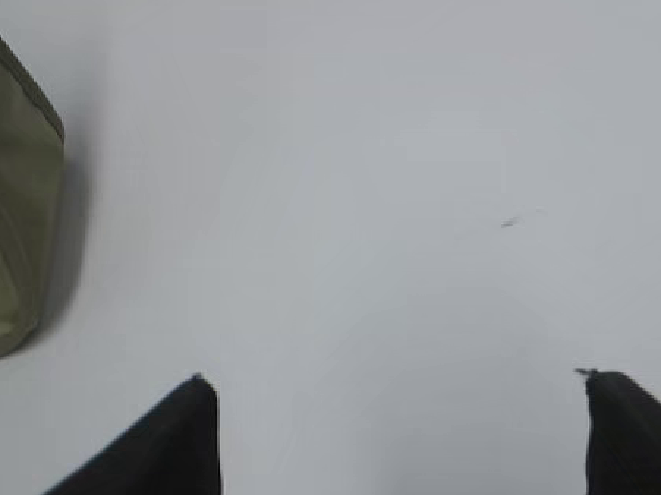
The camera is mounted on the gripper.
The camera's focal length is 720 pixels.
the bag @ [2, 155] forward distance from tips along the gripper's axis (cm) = 29.2
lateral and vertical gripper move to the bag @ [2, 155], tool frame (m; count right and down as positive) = [-0.212, 0.026]
